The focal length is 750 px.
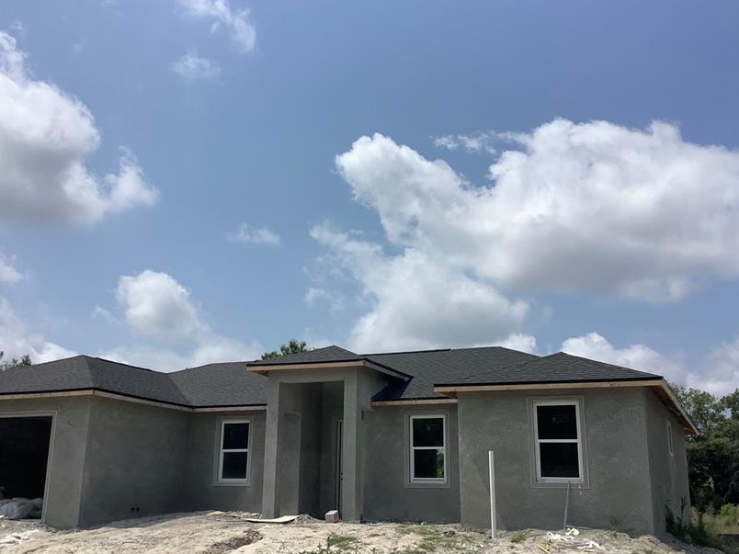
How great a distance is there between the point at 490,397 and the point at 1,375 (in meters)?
15.1

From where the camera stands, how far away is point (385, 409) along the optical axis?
21.0 meters

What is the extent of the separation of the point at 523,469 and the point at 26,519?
13197 mm

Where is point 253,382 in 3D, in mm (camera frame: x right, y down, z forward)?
(-3848, 3507, 24893)

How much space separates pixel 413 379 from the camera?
72.4 feet

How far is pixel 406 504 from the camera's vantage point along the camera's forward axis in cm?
2012

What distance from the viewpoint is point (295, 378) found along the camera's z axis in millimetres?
20646

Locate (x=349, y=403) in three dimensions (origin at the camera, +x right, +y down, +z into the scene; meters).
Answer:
(-0.53, 3.39, 20.13)

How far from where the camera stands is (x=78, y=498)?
19150 mm

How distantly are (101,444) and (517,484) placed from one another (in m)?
10.9

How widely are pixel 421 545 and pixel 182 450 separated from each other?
10.5 m

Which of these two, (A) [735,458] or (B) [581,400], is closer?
(B) [581,400]

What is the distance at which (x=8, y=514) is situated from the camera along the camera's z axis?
66.6 ft

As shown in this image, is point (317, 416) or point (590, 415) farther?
point (317, 416)

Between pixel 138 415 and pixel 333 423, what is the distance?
5735 millimetres

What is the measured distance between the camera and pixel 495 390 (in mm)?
17872

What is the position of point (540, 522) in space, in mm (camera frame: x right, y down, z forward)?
(3776, 5448, 16909)

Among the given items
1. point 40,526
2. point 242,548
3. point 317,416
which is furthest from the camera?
point 317,416

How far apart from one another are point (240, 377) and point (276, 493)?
6339mm

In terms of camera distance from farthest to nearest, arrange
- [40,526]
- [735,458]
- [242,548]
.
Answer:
1. [735,458]
2. [40,526]
3. [242,548]

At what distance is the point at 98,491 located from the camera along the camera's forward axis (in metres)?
19.8

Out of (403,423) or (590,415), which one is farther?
(403,423)

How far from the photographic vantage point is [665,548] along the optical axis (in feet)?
51.9
